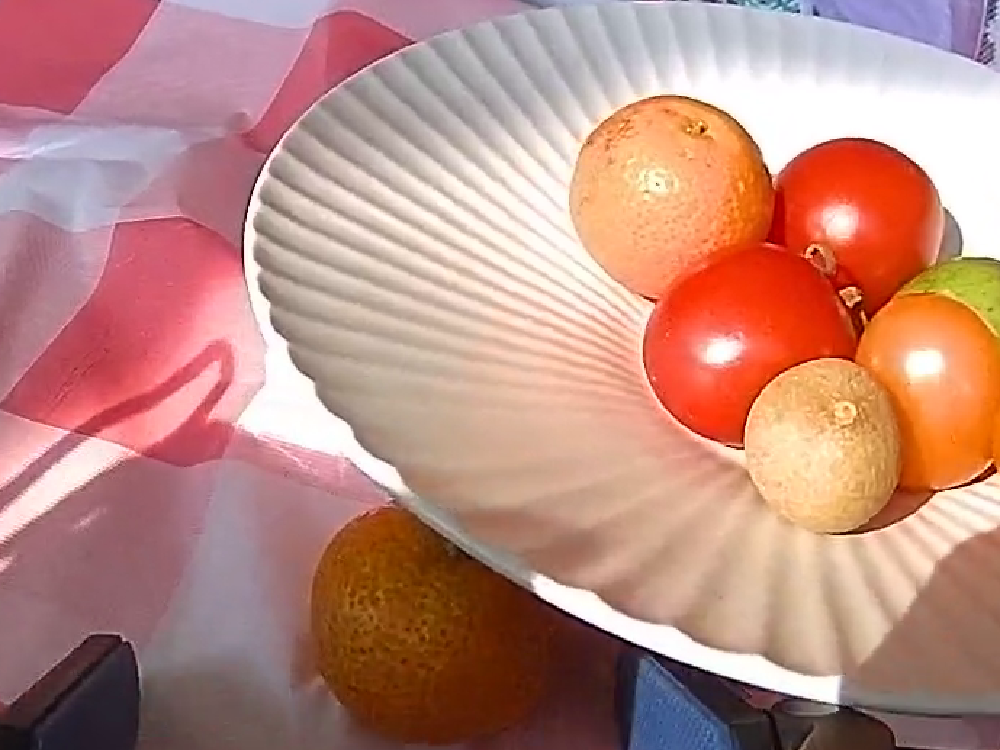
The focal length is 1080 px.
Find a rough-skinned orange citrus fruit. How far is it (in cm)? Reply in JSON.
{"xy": [427, 641], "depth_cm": 14.1}
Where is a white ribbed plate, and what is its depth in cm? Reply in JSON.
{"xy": [456, 235], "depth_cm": 21.3}
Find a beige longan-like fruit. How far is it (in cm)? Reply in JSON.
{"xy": [822, 446], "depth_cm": 15.0}
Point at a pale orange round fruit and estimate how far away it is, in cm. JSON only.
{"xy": [669, 196], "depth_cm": 19.3}
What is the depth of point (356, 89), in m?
0.226
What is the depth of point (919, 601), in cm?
13.8
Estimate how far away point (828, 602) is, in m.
0.137
